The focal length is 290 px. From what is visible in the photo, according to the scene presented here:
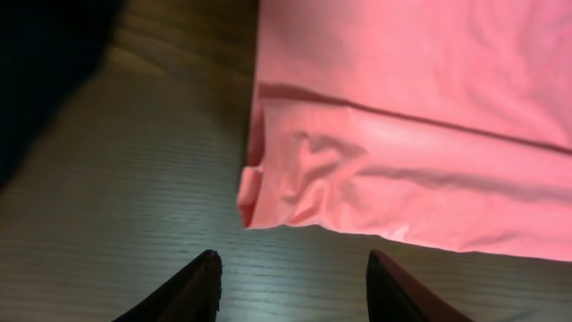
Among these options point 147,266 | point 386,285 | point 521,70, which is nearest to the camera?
point 386,285

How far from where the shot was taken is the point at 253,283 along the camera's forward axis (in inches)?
9.12

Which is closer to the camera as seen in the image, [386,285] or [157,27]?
[386,285]

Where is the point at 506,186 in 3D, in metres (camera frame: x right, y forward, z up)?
(0.198, 0.261, -0.023)

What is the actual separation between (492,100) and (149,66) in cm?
27.1

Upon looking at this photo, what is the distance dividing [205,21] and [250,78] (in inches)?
1.85

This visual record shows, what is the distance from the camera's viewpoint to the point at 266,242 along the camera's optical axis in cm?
22.8

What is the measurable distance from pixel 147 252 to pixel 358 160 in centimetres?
17.4

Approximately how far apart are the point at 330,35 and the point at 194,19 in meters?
0.095

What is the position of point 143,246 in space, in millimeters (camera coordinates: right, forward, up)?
(-106, 211, -62)

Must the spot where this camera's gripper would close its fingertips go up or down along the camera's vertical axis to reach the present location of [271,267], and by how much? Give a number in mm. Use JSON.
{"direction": "down", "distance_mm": 51}

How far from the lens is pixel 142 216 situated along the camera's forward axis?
20.8 centimetres

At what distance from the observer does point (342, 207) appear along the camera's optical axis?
0.769 feet

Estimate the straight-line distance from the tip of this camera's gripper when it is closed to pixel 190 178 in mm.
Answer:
136

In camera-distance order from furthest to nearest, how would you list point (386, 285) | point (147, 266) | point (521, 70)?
point (521, 70), point (147, 266), point (386, 285)

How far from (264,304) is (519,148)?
0.261m

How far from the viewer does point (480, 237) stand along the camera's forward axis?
0.264 metres

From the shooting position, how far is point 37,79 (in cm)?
17.7

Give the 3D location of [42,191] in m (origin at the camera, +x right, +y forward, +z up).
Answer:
(-0.166, 0.193, -0.020)

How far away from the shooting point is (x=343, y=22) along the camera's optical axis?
211 millimetres

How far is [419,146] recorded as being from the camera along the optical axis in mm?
239

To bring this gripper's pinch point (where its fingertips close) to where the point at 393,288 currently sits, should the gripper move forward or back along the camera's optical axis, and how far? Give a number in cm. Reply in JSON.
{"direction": "back", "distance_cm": 2.5}

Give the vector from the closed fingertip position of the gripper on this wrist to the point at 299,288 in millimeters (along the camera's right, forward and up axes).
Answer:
(10, 145, -71)

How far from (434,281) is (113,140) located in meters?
0.290

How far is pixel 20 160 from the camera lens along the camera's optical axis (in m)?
0.188

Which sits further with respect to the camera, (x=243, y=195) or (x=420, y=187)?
(x=420, y=187)

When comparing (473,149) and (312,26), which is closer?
(312,26)
